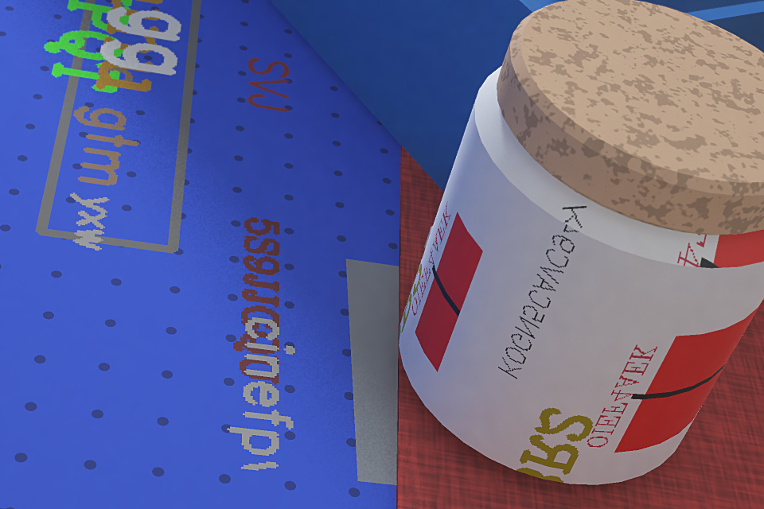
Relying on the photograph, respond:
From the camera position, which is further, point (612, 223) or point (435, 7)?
point (435, 7)

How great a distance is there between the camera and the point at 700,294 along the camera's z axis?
0.294m

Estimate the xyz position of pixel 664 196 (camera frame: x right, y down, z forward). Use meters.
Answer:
(0.060, -0.012, 0.279)

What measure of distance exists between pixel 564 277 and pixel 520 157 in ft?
0.095

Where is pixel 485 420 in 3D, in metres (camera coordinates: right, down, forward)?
(0.026, 0.042, 0.330)

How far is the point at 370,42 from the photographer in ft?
1.454

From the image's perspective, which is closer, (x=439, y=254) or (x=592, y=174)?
(x=592, y=174)

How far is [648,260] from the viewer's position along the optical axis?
286 mm

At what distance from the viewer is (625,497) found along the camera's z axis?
0.344m

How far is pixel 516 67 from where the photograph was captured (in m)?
0.297

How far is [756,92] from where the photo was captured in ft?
1.023

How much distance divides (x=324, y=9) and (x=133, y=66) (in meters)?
0.071

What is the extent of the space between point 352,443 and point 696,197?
11.3 centimetres

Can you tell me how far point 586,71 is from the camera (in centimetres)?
30.0

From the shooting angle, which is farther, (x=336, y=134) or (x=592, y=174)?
(x=336, y=134)

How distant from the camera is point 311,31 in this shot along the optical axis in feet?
1.550

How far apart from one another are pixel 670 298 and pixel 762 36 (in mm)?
158
